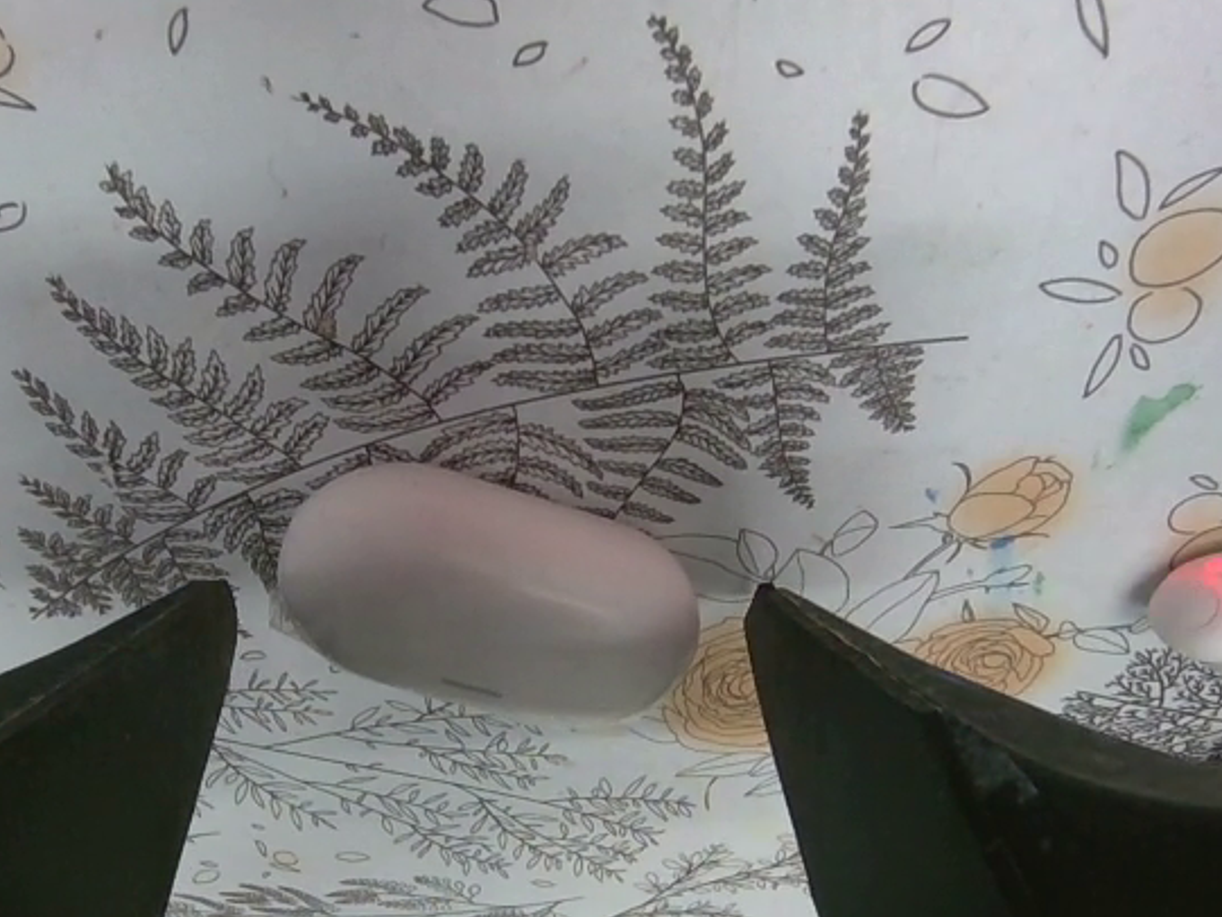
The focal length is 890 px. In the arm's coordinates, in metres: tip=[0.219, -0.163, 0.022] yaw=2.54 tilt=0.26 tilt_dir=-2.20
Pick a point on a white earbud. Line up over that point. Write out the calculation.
White earbud: at (1198, 601)
Spot straight below the gripper: (491, 605)
Error right in the image ≈ 0.117 m
Error up in the image ≈ 0.003 m
Image right, in the arm's axes = (cos(yaw), sin(yaw)) = (cos(2.54), sin(2.54)) = (-0.824, 0.566)
Image up, in the arm's axes = (-sin(yaw), cos(yaw)) = (-0.566, -0.824)
Move = error right × image right + error up × image up = 0.117 × (-0.824, 0.566) + 0.003 × (-0.566, -0.824) = (-0.098, 0.064) m
New position = tip + move = (0.219, -0.163) + (-0.098, 0.064) = (0.121, -0.099) m
Length of the move = √((-0.098)² + 0.064²) = 0.117 m
Lined up before moving (within 0.02 m)? 0.117 ≥ 0.02, so no
